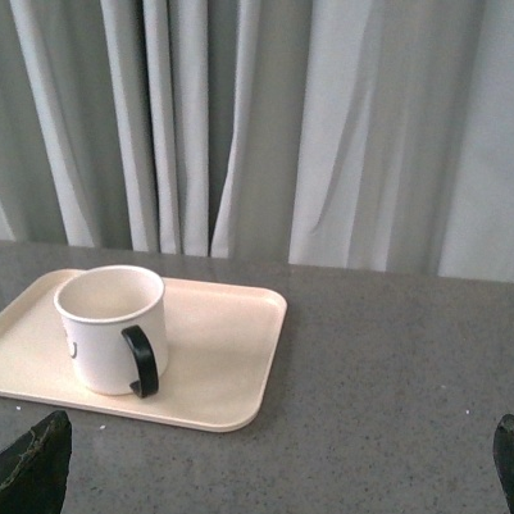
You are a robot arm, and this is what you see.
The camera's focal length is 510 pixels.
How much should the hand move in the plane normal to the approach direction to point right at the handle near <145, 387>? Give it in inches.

left 3.5 in and down 7.7 in

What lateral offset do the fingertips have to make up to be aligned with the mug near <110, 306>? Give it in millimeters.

left 136 mm

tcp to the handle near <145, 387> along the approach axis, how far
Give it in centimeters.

approx. 26.1 cm

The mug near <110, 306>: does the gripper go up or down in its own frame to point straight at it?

down

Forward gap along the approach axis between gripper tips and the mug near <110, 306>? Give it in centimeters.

approx. 35.5 cm

